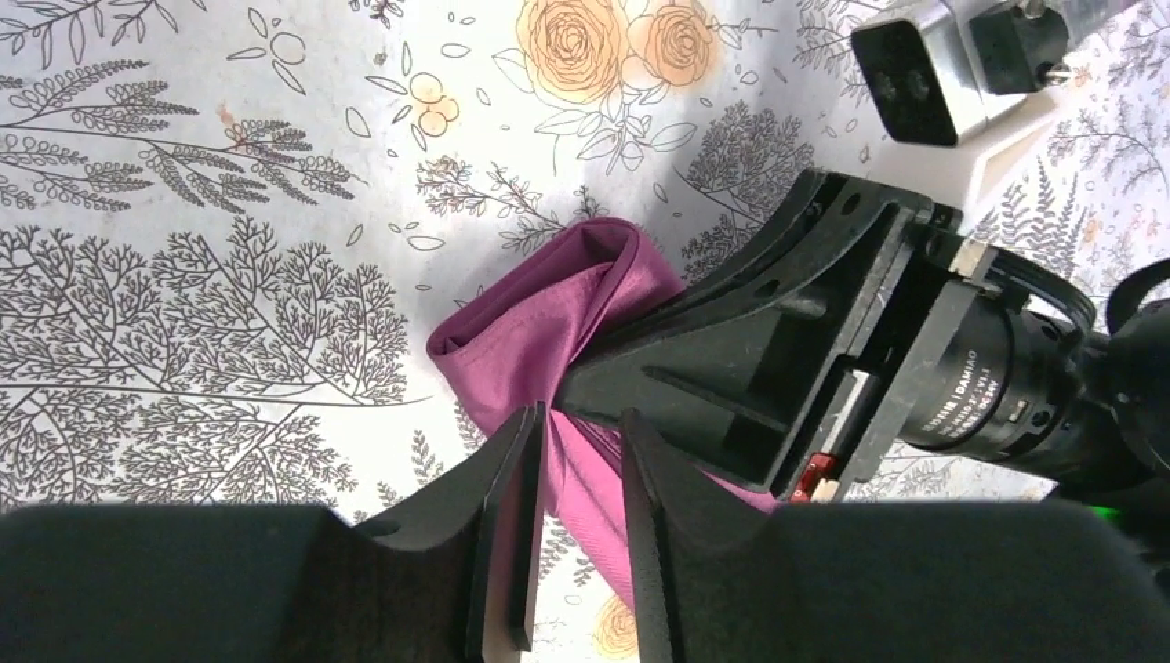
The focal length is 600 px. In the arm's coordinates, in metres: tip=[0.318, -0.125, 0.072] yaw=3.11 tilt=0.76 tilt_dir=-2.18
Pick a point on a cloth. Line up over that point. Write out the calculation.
Cloth: at (595, 279)
Spot straight below the gripper: (517, 365)
Offset right in the picture: about 0.026 m
Offset up in the picture: about 0.026 m
Picture right, in the arm's axes = (cos(yaw), sin(yaw)) = (cos(3.11), sin(3.11)) = (-1.000, 0.032)
Picture up, in the arm's axes = (-sin(yaw), cos(yaw)) = (-0.032, -1.000)
Move = offset right * picture right + offset up * picture up = 0.026 * (-1.000, 0.032) + 0.026 * (-0.032, -1.000) = (-0.027, -0.025) m
Target = tip + move = (0.318, -0.125) + (-0.027, -0.025) = (0.291, -0.150) m
Length of the move = sqrt((-0.027)^2 + (-0.025)^2) = 0.037 m
Already lined up (within 0.02 m)? 0.037 >= 0.02, so no
